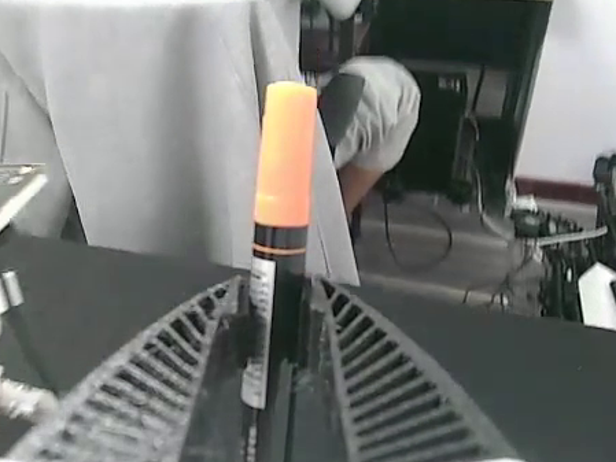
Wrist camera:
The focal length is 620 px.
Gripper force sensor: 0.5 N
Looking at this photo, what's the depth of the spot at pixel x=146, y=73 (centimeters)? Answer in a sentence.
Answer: The distance from the camera to the spot at pixel x=146, y=73 is 65.9 centimeters.
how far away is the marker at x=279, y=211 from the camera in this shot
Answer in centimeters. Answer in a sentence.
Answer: Seen from the camera, the marker at x=279, y=211 lies at a depth of 12.8 centimeters.
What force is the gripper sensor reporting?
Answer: The gripper force sensor is reporting 0.5 N.
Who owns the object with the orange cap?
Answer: The photo can't tell us who owns it.
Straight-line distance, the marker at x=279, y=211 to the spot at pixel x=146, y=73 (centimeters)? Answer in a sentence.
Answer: The Euclidean distance from the marker at x=279, y=211 to the spot at pixel x=146, y=73 measures 58.1 centimeters.
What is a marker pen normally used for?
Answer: It is normally used for writing or drawing on surfaces.
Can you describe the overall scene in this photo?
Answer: A black marker with an orange cap stands upright between two dark, ribbed gripper fingers above a dark surface. Behind it are a draped grey cloth and a partly hidden person bending down. Cables and dark equipment lie on the floor in the background.
